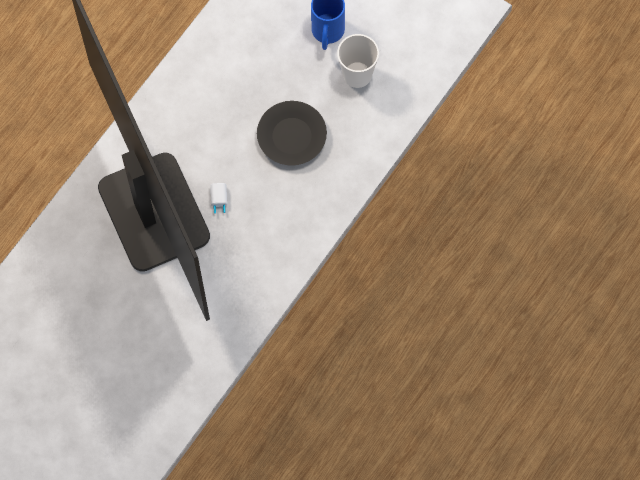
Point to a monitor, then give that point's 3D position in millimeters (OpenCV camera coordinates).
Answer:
[144, 185], at (-336, -104, 3938)

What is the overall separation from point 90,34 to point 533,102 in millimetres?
1750

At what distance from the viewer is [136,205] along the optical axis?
13.449 ft

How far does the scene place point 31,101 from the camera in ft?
17.19

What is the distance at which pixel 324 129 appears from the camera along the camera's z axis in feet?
13.78

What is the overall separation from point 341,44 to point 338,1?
113 millimetres

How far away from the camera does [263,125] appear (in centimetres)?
420.7

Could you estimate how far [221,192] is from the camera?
13.625 ft

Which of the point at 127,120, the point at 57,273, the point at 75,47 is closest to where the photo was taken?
the point at 127,120

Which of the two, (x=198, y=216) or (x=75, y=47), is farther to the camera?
(x=75, y=47)

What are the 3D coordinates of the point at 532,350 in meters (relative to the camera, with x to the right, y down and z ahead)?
(0.517, 0.269, 5.008)

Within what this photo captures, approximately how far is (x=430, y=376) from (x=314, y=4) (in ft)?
3.77

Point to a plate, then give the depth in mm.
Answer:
(291, 133), 4214 mm

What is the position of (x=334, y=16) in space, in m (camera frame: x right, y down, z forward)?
(0.030, -0.467, 4.301)

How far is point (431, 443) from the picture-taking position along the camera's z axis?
16.183 feet

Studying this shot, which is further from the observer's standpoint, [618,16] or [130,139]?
[618,16]

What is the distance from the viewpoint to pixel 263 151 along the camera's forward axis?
4183mm

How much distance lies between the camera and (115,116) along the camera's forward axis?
13.212 feet

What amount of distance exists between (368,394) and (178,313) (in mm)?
996
